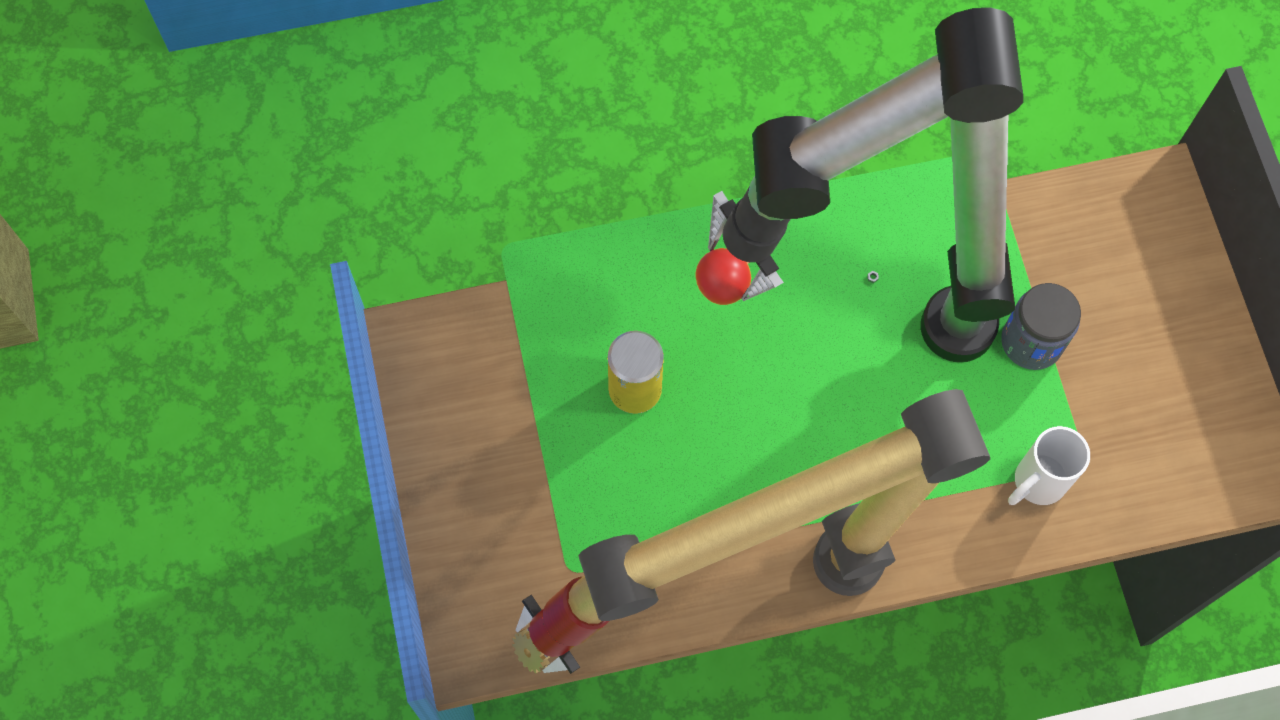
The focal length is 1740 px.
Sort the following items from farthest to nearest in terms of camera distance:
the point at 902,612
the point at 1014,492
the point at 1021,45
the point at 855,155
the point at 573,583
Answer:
1. the point at 1021,45
2. the point at 902,612
3. the point at 1014,492
4. the point at 573,583
5. the point at 855,155

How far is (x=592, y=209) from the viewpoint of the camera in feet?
10.332

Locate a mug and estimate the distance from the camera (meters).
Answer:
[1057, 459], 2.130 meters

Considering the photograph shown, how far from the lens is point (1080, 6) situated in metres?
3.304

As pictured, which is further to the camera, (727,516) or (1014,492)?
(1014,492)

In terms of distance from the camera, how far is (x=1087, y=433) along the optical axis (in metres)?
2.154

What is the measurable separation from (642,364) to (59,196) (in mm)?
1553

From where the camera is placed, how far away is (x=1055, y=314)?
2.092m

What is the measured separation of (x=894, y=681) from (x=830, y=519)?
3.136ft

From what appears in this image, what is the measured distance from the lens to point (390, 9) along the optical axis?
10.771 feet

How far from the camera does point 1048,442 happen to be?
208.9cm

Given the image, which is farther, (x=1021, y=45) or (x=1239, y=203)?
(x=1021, y=45)

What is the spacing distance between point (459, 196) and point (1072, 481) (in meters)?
1.464

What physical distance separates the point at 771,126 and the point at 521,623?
0.642 meters

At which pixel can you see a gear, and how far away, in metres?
(529,652), 1.978 metres

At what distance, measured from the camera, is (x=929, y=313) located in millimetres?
2169

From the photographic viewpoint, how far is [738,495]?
2.122 metres

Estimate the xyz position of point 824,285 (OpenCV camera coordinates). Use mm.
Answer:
(235, -95, 2219)

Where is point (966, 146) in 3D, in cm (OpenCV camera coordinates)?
(31.4, -20.5, 167.3)
